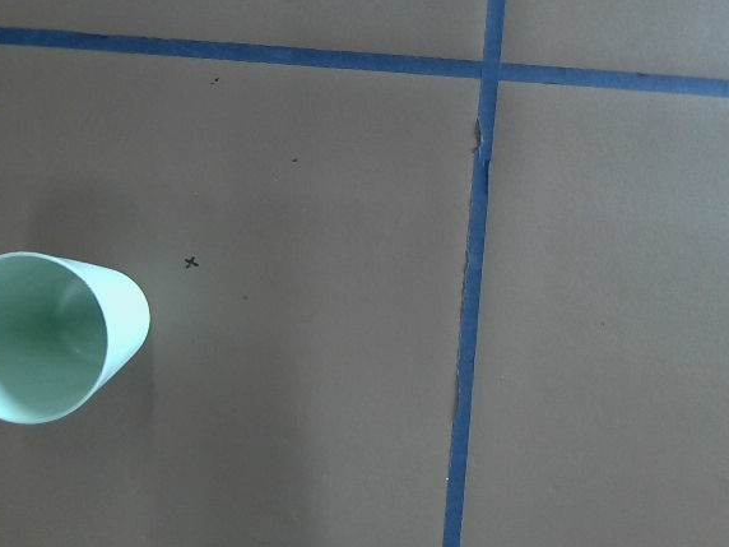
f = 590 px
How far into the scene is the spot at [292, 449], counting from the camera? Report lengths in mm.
349
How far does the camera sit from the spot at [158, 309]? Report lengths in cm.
34.3
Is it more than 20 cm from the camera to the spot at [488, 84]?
yes
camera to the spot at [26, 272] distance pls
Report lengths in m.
0.285
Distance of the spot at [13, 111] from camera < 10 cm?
no
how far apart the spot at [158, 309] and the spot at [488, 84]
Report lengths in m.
0.232
